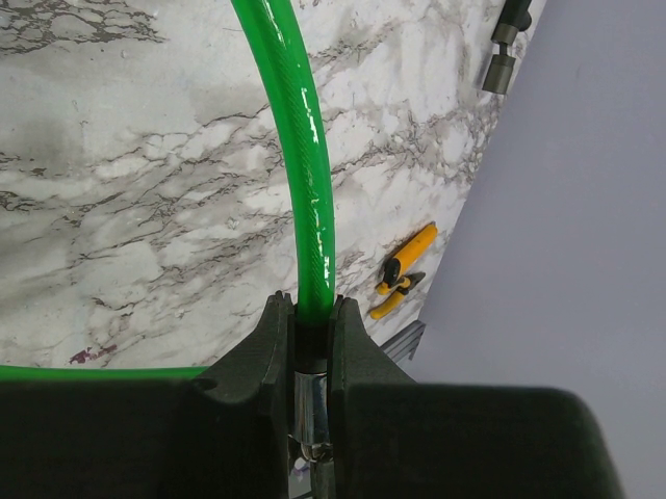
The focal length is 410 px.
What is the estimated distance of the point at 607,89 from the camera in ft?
1.828

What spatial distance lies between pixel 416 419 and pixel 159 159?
0.210 meters

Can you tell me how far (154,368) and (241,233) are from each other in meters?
0.108

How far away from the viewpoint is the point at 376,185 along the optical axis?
0.404m

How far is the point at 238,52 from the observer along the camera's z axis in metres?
0.214

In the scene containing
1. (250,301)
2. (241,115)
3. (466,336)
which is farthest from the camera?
(466,336)

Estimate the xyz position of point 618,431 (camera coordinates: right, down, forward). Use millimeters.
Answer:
(448, 282, 641)

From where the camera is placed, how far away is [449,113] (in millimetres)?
463

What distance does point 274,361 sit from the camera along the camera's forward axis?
0.085m

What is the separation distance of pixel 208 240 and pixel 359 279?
244 millimetres

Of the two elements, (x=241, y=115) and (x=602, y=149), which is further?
(x=602, y=149)

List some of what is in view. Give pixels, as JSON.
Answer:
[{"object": "green cable", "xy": [311, 156]}]

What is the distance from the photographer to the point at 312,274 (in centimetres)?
12.3

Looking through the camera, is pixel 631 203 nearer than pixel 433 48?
No

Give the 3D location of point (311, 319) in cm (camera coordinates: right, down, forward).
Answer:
(-0.7, 1.9, 12.1)

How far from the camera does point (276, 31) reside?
0.091 metres

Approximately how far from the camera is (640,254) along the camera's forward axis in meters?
0.574

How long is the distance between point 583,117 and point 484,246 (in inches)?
9.49
